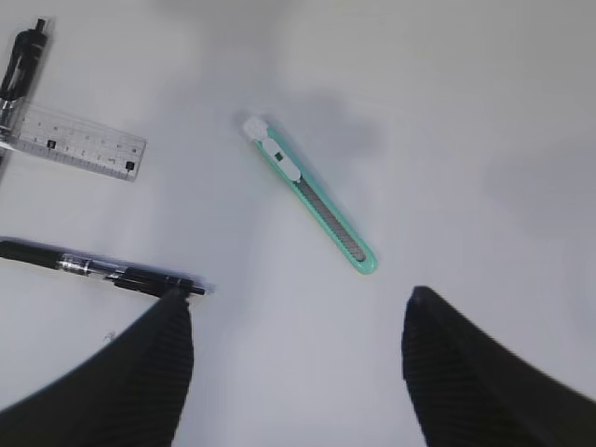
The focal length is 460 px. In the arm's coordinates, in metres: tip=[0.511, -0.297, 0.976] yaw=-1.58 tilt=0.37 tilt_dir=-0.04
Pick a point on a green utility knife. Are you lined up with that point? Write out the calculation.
Green utility knife: at (270, 143)
Going straight down, the gripper lands at: (287, 226)
Gap right in the image ≈ -0.011 m
Gap up in the image ≈ 0.055 m
Image right, in the arm's axes = (cos(yaw), sin(yaw)) = (cos(-1.58), sin(-1.58)) = (-0.009, -1.000)
Image up, in the arm's axes = (-sin(yaw), cos(yaw)) = (1.000, -0.009)
Move = gap right × image right + gap up × image up = -0.011 × (-0.009, -1.000) + 0.055 × (1.000, -0.009) = (0.055, 0.011) m
New position = tip + move = (0.511, -0.297) + (0.055, 0.011) = (0.566, -0.286) m
Length of the move = √(0.055² + 0.011²) = 0.056 m
Lined up (within 0.02 m)? 0.056 ≥ 0.02, so no
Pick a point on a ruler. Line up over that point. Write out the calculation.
Ruler: at (52, 135)
Going straight down, the gripper lands at: (287, 226)
Gap right in the image ≈ -0.153 m
Gap up in the image ≈ 0.061 m
Image right, in the arm's axes = (cos(yaw), sin(yaw)) = (cos(-1.58), sin(-1.58)) = (-0.009, -1.000)
Image up, in the arm's axes = (-sin(yaw), cos(yaw)) = (1.000, -0.009)
Move = gap right × image right + gap up × image up = -0.153 × (-0.009, -1.000) + 0.061 × (1.000, -0.009) = (0.062, 0.152) m
New position = tip + move = (0.511, -0.297) + (0.062, 0.152) = (0.573, -0.145) m
Length of the move = √(0.062² + 0.152²) = 0.164 m
Lined up before the move (within 0.02 m)? 0.164 ≥ 0.02, so no
